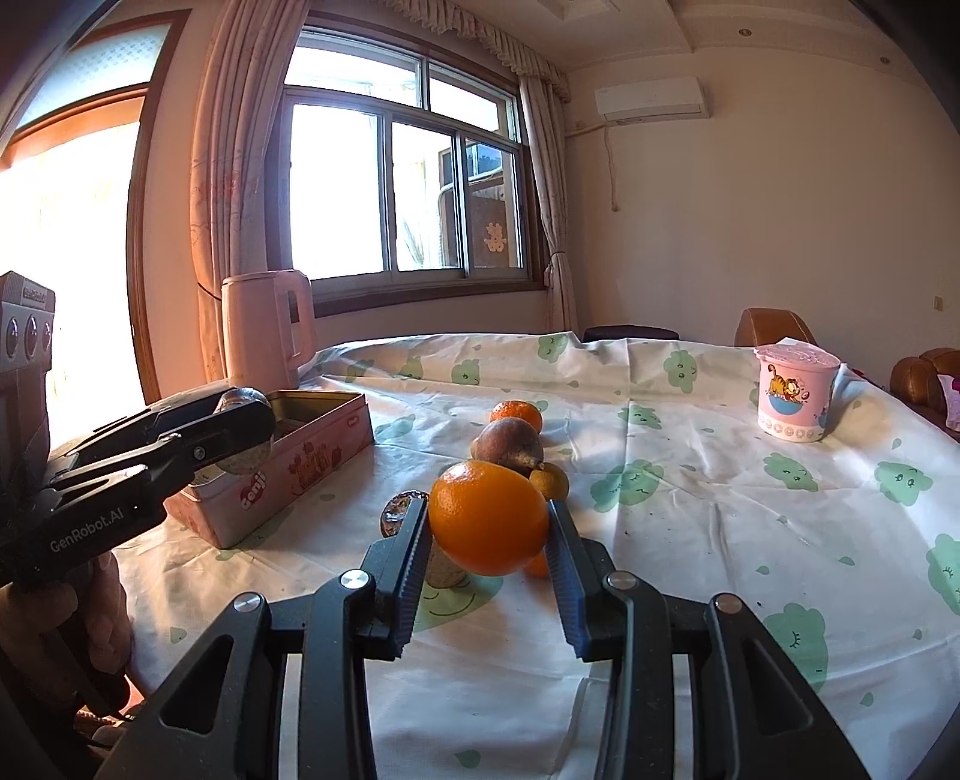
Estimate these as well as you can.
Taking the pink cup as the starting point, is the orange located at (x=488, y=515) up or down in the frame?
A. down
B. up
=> A.
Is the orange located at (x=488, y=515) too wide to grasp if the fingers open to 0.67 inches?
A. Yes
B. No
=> A.
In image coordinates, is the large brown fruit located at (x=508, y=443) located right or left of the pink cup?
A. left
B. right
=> A.
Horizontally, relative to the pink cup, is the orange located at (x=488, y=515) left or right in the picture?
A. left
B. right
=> A.
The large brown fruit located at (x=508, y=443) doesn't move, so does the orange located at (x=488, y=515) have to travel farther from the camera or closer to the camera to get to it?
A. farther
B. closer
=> A.
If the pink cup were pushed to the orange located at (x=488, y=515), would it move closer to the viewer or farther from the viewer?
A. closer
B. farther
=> A.
